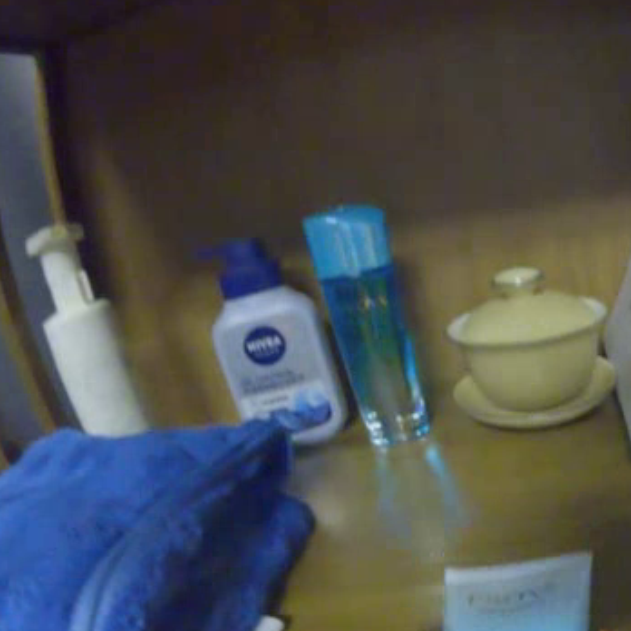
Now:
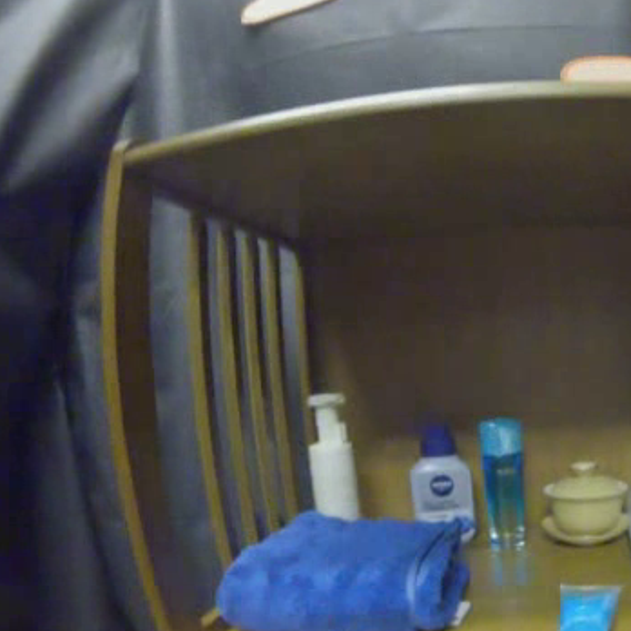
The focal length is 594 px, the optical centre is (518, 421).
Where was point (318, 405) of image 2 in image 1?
[40, 249]
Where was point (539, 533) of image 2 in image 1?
[453, 411]
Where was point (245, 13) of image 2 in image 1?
out of view
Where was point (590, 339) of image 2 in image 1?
[510, 69]
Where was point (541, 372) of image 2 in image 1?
[429, 130]
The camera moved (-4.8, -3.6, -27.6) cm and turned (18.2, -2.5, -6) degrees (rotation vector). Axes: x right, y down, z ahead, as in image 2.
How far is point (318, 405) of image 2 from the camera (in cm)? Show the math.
Same point in image 1: (40, 249)
Lens distortion: too large to triangulate
Estimated depth ≈ 53.2 cm
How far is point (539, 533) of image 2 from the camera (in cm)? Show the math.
Same point in image 1: (453, 411)
Lens distortion: too large to triangulate
Estimated depth ≈ 60.2 cm
